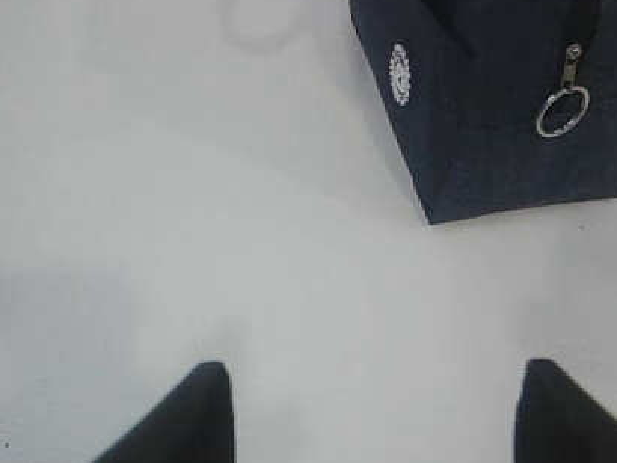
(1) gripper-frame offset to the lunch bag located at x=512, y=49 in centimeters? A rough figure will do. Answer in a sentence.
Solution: Shift 7 cm right, 2 cm up and 26 cm forward.
